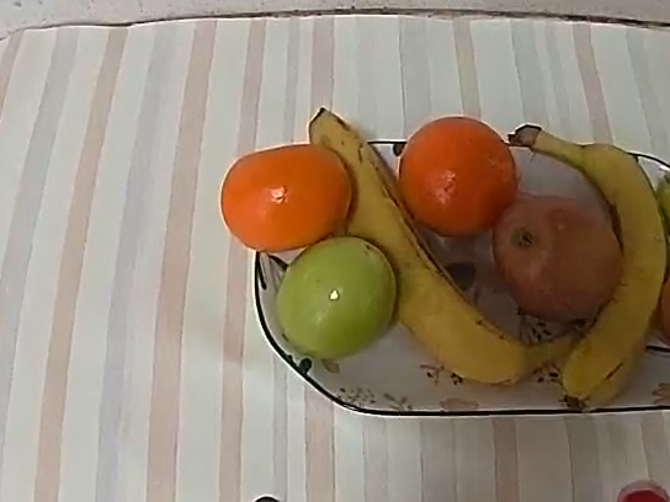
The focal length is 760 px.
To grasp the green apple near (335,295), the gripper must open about 5.9 centimetres.
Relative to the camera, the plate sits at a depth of 38.6 centimetres.
